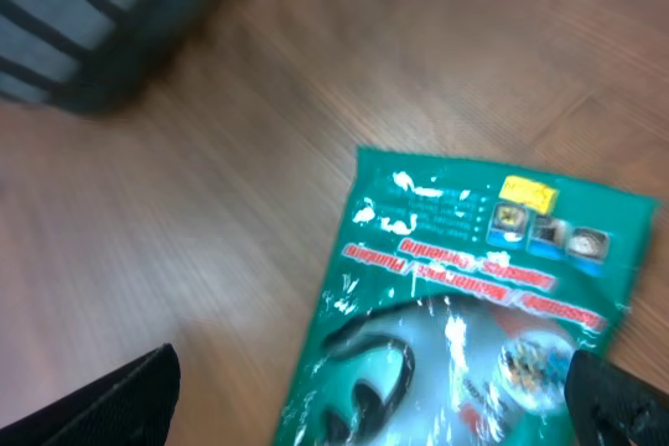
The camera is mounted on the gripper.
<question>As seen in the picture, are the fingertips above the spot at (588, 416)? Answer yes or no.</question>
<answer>Yes.</answer>
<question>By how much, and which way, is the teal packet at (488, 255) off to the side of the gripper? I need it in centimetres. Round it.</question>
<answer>The left/right gap between the gripper fingers and the teal packet at (488, 255) measures 5 cm to the right.</answer>
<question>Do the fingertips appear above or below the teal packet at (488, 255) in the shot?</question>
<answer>The fingertips appear below the teal packet at (488, 255) in the shot.</answer>
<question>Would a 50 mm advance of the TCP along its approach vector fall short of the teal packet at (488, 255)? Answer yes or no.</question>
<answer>yes</answer>
